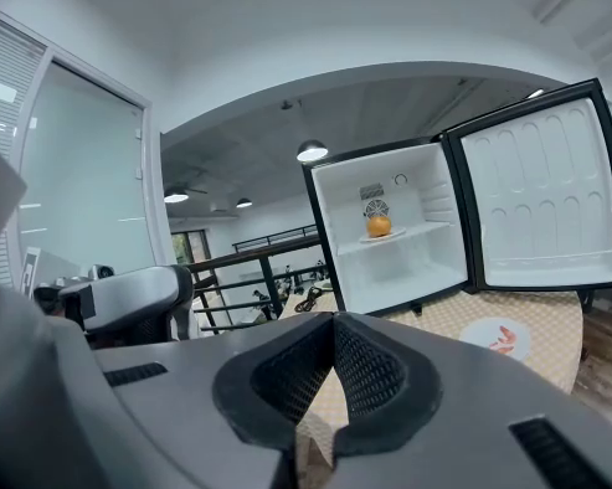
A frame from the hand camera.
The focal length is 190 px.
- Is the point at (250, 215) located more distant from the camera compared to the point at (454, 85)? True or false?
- true
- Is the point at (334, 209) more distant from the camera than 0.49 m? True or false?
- true
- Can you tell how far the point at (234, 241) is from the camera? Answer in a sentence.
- That's 4.5 m.
